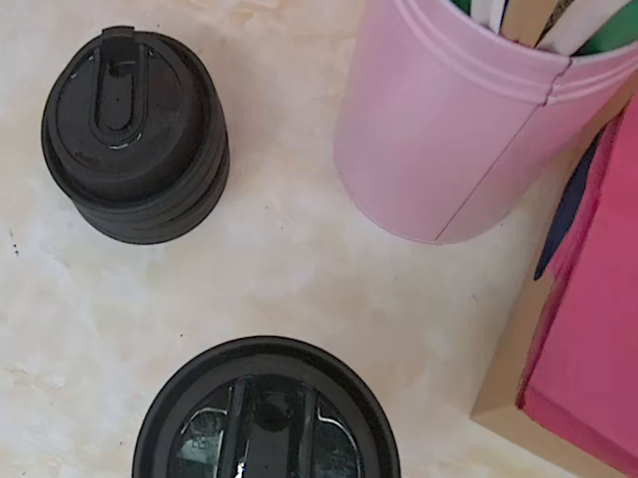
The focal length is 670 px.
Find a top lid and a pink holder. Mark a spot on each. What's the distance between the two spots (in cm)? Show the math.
Top lid: at (125, 115), depth ≈ 30.9 cm
Pink holder: at (462, 107), depth ≈ 24.0 cm
Offset in the image plane ≈ 13.4 cm
Depth offset = 30.9 - 24.0 = 6.9 cm
Distance = sqrt(offset in the image plane^2 + depth offset^2) = sqrt(13.4^2 + 6.9^2) = 15.1 cm
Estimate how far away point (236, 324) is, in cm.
34.6
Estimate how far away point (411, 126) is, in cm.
26.5
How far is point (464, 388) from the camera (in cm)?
33.9
